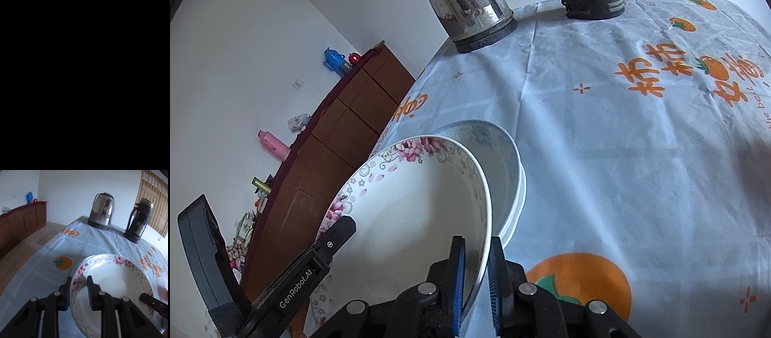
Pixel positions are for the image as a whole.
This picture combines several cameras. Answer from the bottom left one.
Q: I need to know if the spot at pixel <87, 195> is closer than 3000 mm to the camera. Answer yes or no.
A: yes
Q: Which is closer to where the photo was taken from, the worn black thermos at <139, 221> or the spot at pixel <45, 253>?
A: spot at pixel <45, 253>
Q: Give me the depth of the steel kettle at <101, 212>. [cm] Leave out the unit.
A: 43.4
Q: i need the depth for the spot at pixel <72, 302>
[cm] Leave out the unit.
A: 7.7
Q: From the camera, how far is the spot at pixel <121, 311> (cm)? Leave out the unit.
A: 5.5
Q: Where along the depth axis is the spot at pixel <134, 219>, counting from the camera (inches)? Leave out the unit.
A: 16.1
